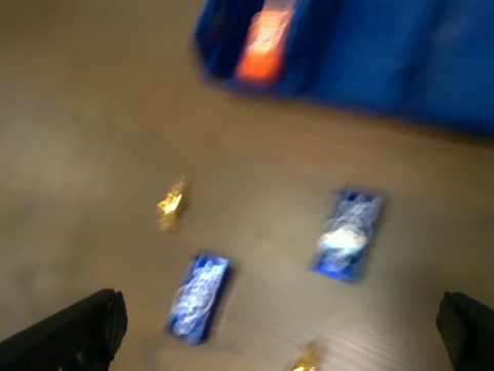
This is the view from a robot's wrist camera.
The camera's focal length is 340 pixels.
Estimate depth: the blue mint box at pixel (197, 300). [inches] 12.5
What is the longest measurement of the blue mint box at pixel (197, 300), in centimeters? 8.1
